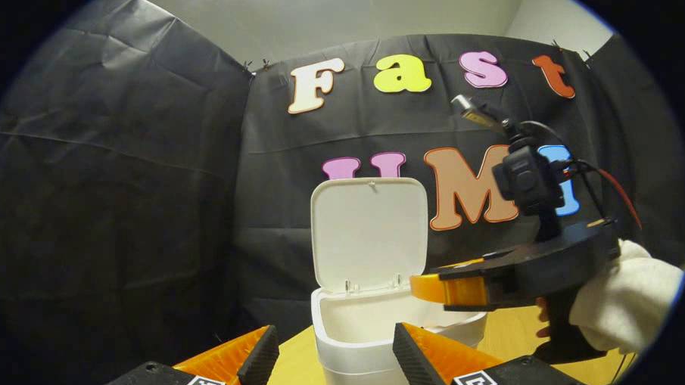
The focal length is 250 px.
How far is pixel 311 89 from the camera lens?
931 mm

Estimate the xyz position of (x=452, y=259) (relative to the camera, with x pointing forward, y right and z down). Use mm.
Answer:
(711, 370, 244)

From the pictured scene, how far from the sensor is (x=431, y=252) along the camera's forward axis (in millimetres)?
739

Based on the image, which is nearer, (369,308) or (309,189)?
(369,308)

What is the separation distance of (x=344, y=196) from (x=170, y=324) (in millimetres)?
674

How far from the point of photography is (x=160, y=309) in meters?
0.448

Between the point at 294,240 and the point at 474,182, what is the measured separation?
696 millimetres

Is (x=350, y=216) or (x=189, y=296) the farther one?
(x=189, y=296)

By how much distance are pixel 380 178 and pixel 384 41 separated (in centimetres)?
90.6

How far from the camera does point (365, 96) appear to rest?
85.3 cm

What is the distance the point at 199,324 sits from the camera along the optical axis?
0.574 m

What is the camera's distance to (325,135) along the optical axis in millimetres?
891

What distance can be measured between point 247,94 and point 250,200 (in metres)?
0.600

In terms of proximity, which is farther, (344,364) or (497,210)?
(497,210)

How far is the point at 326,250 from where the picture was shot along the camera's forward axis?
33.7cm

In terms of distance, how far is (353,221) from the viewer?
0.346 metres

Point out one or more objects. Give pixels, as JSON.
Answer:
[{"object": "pale sleeve", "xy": [628, 302]}]

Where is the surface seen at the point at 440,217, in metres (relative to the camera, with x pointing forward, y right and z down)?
(0.725, 0.320, 0.087)
